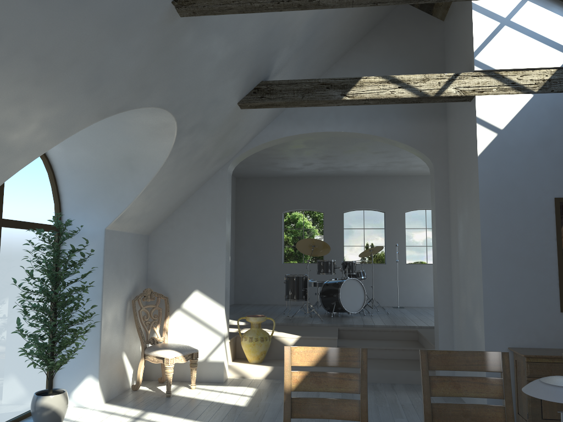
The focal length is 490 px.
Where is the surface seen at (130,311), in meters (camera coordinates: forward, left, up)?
(5.71, 1.77, -1.18)

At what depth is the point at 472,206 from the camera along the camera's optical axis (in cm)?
487

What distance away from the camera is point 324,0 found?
3033mm

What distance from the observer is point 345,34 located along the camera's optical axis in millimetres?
5684

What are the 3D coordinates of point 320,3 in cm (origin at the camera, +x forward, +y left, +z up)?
(306, -24, 130)

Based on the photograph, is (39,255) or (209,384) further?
(209,384)

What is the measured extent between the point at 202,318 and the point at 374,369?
7.33 ft

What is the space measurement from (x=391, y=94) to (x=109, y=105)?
2.71 meters

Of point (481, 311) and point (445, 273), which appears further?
point (445, 273)

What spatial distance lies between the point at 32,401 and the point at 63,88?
9.35ft

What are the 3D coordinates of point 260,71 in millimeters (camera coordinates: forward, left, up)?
(4807, 209, 1374)

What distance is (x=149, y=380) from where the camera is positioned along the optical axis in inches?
239

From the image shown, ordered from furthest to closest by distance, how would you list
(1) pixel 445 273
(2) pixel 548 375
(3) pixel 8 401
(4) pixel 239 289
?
(4) pixel 239 289, (1) pixel 445 273, (3) pixel 8 401, (2) pixel 548 375

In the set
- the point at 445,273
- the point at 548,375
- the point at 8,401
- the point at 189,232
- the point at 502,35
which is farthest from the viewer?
the point at 189,232

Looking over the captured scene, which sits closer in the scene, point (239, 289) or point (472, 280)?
point (472, 280)

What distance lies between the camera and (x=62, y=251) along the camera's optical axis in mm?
4258

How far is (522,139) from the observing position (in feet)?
15.1

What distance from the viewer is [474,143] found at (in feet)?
15.7

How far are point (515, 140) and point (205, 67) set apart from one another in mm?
2961

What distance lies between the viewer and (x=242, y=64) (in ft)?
14.5

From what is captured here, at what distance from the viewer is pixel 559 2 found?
15.5 feet

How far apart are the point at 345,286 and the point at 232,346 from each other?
286cm

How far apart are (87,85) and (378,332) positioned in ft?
18.8
